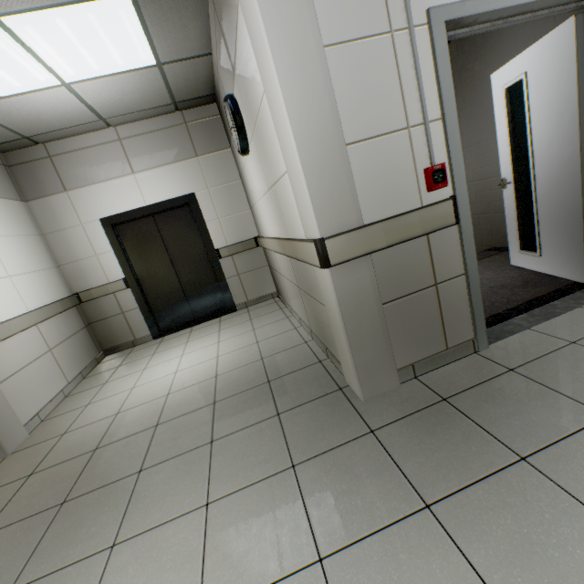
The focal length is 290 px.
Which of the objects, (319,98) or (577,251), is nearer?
(319,98)

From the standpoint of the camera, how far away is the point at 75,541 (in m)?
1.61

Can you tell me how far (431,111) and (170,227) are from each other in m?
4.25

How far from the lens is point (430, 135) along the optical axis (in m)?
1.76

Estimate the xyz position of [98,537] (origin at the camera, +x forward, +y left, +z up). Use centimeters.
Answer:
(159, 106, -134)

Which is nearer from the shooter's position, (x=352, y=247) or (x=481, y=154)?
(x=352, y=247)

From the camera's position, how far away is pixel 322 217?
5.60ft

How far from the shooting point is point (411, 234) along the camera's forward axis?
5.98 feet

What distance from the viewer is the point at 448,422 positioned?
5.38 feet

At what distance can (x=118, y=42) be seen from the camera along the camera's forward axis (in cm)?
274

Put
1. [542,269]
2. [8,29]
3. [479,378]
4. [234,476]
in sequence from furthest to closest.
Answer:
1. [542,269]
2. [8,29]
3. [479,378]
4. [234,476]

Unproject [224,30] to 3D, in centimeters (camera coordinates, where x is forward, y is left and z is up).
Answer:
(239, 56, 214)

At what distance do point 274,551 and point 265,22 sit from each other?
2478mm

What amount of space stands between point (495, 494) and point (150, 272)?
16.6ft

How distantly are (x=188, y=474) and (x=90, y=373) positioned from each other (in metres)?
3.38

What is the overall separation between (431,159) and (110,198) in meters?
4.61

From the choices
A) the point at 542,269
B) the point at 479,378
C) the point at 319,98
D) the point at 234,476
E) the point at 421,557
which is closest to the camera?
the point at 421,557

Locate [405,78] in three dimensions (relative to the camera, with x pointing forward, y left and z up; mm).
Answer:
(1688, -657, 1231)

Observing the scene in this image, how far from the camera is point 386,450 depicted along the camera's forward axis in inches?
62.3

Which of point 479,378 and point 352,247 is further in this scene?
point 479,378

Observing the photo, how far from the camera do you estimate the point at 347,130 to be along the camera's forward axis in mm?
1671

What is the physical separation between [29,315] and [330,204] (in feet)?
12.9

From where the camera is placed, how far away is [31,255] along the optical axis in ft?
13.1
